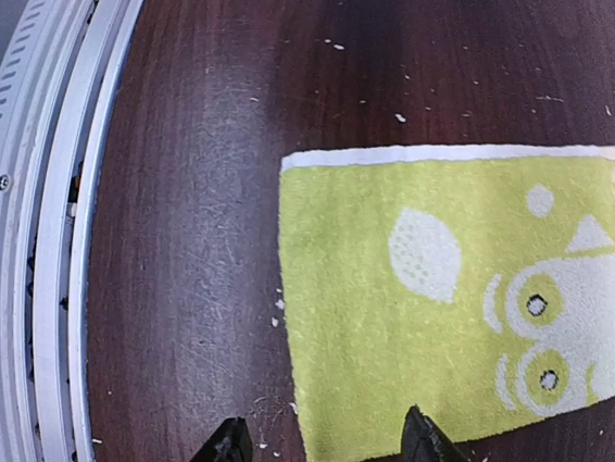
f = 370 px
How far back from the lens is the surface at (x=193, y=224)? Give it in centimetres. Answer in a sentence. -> In camera coordinates, the surface at (x=193, y=224) has a depth of 16.6 centimeters.
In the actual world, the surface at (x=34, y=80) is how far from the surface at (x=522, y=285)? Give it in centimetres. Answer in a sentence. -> The surface at (x=522, y=285) lies at a distance from the surface at (x=34, y=80) of about 31.3 centimeters.
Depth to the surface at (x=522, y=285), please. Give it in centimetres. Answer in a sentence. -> The surface at (x=522, y=285) is at a depth of 14.2 centimeters.
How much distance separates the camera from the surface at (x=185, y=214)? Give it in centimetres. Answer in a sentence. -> The estimated depth of the surface at (x=185, y=214) from the camera is 16.7 centimeters.
